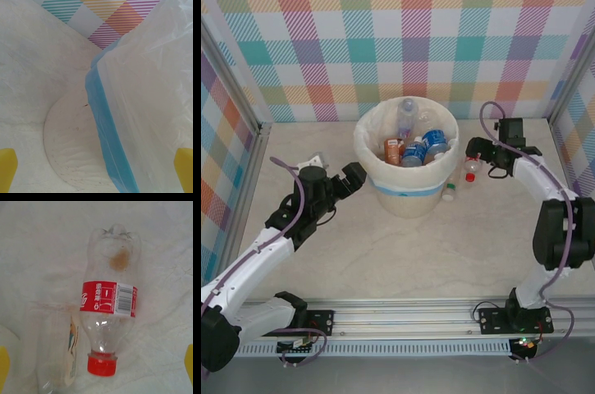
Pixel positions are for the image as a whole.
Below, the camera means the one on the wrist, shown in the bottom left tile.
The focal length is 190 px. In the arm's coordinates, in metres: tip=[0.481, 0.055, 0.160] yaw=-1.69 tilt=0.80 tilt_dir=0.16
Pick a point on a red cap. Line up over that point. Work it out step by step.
Red cap: at (102, 365)
Going straight down, the gripper lands at: (128, 347)
Error right in the image ≈ -0.023 m
Error up in the image ≈ -0.017 m
Image right, in the arm's axes = (cos(yaw), sin(yaw)) = (cos(-1.69), sin(-1.69)) = (-0.119, -0.993)
Image up, in the arm's axes = (-sin(yaw), cos(yaw)) = (0.993, -0.119)
Move = error right × image right + error up × image up = -0.023 × (-0.119, -0.993) + (-0.017) × (0.993, -0.119) = (-0.014, 0.025) m
Goal = tip + move = (0.481, 0.055) + (-0.014, 0.025) = (0.467, 0.080) m
Distance to move = √((-0.014)² + 0.025²) = 0.029 m
Lined up before moving (within 0.02 m)? 0.029 ≥ 0.02, so no
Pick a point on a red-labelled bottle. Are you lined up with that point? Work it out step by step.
Red-labelled bottle: at (108, 312)
Going straight down, the gripper lands at: (128, 347)
Error right in the image ≈ -0.010 m
Error up in the image ≈ 0.033 m
Image right, in the arm's axes = (cos(yaw), sin(yaw)) = (cos(-1.69), sin(-1.69)) = (-0.119, -0.993)
Image up, in the arm's axes = (-sin(yaw), cos(yaw)) = (0.993, -0.119)
Move = error right × image right + error up × image up = -0.010 × (-0.119, -0.993) + 0.033 × (0.993, -0.119) = (0.034, 0.006) m
Goal = tip + move = (0.481, 0.055) + (0.034, 0.006) = (0.515, 0.061) m
Distance to move = √(0.034² + 0.006²) = 0.035 m
Lined up (within 0.02 m)? 0.035 ≥ 0.02, so no
